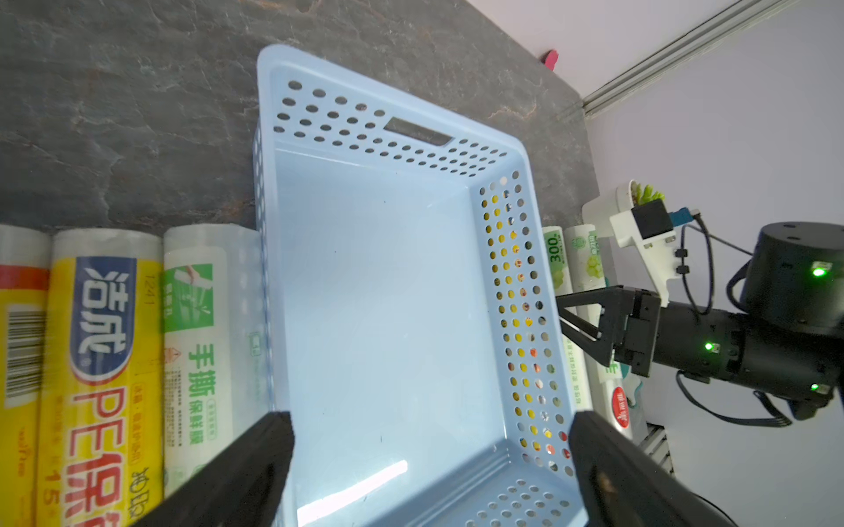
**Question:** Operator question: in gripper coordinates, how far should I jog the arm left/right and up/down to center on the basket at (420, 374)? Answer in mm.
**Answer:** left by 4, down by 127

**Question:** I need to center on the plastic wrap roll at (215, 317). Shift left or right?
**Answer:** left

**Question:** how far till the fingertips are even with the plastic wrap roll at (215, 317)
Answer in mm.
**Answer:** 62

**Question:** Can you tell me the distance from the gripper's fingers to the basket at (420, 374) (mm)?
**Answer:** 189

